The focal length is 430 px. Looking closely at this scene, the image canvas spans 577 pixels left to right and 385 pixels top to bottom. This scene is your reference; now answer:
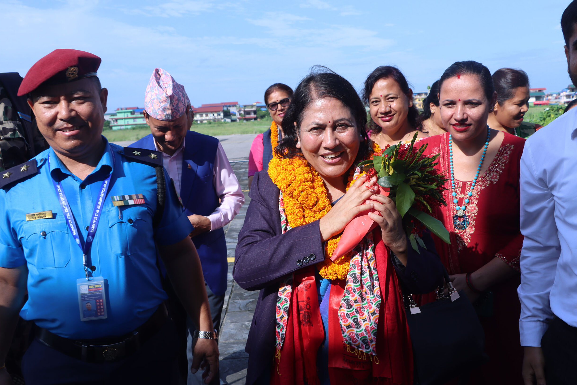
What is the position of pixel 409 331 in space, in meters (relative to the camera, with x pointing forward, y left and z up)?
(2.04, -0.57, -0.66)

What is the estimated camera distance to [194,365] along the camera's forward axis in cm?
233

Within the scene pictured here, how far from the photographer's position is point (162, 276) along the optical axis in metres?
2.43

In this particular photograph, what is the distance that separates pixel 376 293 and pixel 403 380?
1.39 feet

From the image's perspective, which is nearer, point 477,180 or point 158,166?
point 158,166

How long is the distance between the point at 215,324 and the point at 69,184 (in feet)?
6.26

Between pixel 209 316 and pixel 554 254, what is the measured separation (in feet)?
5.79

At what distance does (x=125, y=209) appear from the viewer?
6.66 ft

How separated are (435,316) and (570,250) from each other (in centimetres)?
62

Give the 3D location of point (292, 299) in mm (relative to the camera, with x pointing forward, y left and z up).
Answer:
(2061, -19, -509)

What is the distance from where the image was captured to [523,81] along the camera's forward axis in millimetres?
4569

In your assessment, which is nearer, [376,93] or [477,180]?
[477,180]

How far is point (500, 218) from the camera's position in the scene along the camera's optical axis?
2618mm

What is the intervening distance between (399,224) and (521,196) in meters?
0.62

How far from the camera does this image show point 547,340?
75.2 inches

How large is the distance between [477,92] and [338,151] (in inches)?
47.2

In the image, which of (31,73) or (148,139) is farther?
(148,139)

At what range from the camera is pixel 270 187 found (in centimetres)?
232

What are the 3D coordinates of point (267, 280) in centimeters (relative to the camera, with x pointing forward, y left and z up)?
(205, 10, -42)

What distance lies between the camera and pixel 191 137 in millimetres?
3648

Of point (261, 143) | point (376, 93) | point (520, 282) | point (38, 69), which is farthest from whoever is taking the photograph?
point (261, 143)

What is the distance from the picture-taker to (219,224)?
3480 millimetres

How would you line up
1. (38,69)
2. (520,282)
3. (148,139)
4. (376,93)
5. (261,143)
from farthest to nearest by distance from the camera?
(261,143), (376,93), (148,139), (520,282), (38,69)
